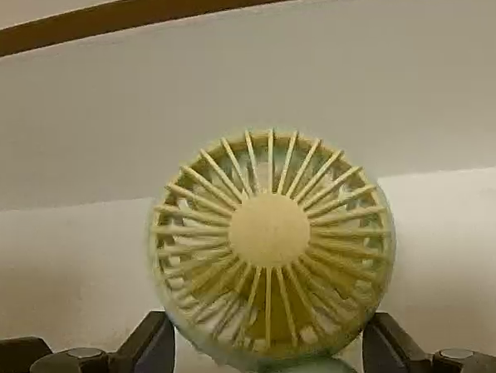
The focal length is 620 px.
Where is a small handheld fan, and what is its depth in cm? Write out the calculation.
Location: (269, 237)
Opposite edges: (153, 271), (390, 221)
Span in pixels = √((390 − 153)² + (271 − 221)²) = 242 px
Physical span ≈ 5.5 cm
Distance = focal length × physical span / span in pixels = 620 × 5.5 / 242 = 14.1 cm
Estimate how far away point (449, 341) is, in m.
0.230
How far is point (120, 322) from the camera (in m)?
0.274
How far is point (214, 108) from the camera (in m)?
0.264
